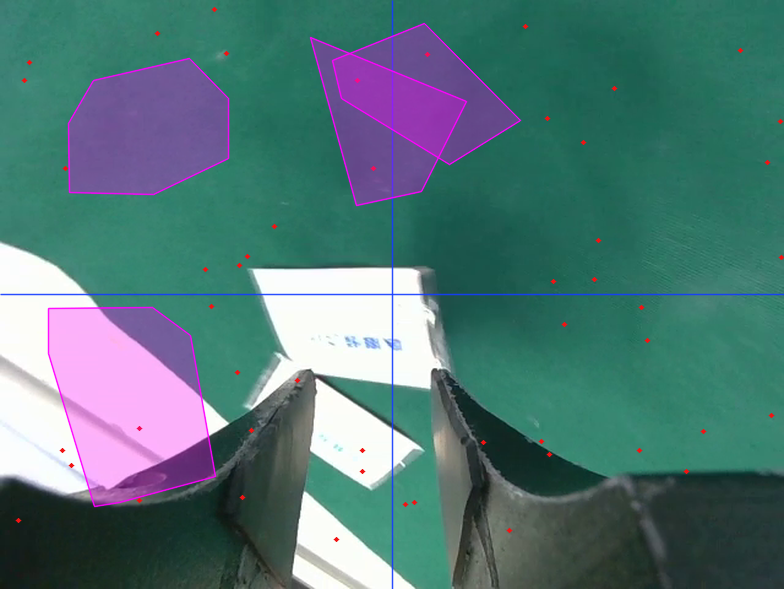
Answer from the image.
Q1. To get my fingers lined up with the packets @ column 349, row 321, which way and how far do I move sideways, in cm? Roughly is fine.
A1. 1 centimetre to the left

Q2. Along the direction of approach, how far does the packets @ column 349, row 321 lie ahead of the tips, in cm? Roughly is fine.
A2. 3 centimetres

